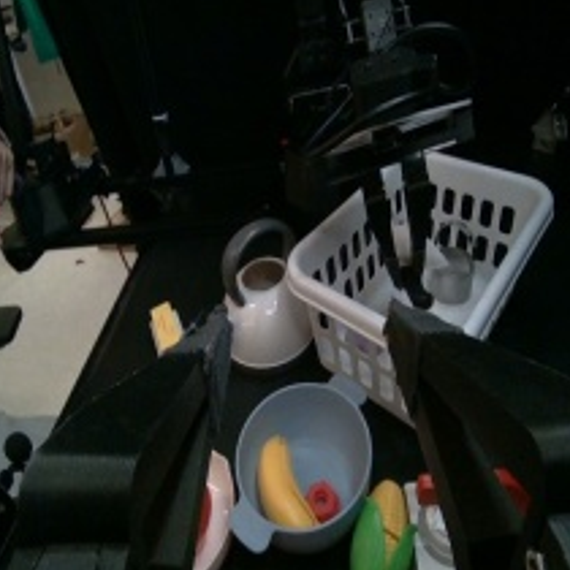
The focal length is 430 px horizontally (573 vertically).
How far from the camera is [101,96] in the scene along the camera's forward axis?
0.743 meters

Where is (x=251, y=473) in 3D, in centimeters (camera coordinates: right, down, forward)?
(-2.9, 12.0, 36.2)

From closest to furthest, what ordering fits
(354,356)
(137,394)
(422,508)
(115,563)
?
(115,563) → (137,394) → (422,508) → (354,356)

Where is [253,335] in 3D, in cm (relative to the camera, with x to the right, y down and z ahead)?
(-3.3, 4.0, 45.0)

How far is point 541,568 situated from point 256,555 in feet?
1.005

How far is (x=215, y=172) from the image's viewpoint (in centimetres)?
74.1

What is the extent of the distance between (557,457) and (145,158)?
800 mm

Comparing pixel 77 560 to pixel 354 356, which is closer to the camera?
pixel 77 560

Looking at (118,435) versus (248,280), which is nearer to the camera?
(118,435)

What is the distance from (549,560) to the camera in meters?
0.070

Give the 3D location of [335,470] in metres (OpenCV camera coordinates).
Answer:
(0.044, 0.123, 0.376)

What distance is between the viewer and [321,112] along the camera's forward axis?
542mm

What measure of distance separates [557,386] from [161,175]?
2.497 ft

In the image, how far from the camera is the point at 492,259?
0.482 metres

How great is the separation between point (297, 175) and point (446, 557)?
0.400 meters

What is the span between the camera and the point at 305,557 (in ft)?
1.101

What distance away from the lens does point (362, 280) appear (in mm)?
485

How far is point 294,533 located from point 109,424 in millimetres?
256

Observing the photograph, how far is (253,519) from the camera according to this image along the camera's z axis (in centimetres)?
31.7

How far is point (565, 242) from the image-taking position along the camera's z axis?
0.572 m

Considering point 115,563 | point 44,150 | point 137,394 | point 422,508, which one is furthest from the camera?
point 44,150

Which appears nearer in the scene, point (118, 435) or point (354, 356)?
point (118, 435)

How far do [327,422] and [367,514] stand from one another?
3.27 inches
